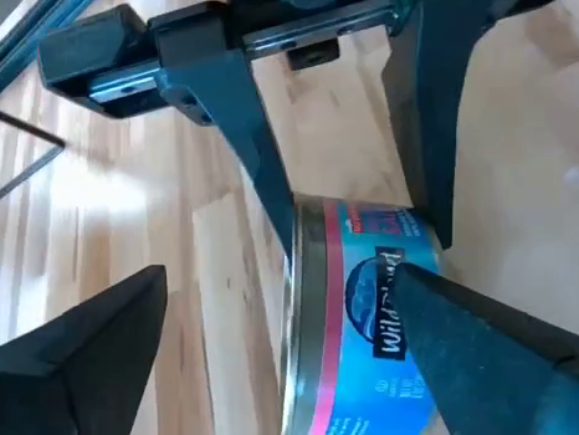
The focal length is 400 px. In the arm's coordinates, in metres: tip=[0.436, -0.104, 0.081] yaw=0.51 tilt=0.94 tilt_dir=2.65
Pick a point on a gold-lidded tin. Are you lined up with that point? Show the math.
Gold-lidded tin: at (354, 392)
Spot straight below the gripper: (393, 323)
Error right in the image ≈ 0.010 m (measured parallel to the ground, though from here the point appears left of the landing spot)
Error up in the image ≈ -0.027 m
Image right, in the arm's axes = (cos(yaw), sin(yaw)) = (cos(0.51), sin(0.51)) = (0.873, 0.488)
Image up, in the arm's axes = (-sin(yaw), cos(yaw)) = (-0.488, 0.873)
Move = error right × image right + error up × image up = 0.010 × (0.873, 0.488) + (-0.027) × (-0.488, 0.873) = (0.022, -0.019) m
Goal = tip + move = (0.436, -0.104) + (0.022, -0.019) = (0.458, -0.123) m
Distance to move = √(0.022² + (-0.019)²) = 0.029 m
Lined up (within 0.02 m)? 0.029 ≥ 0.02, so no
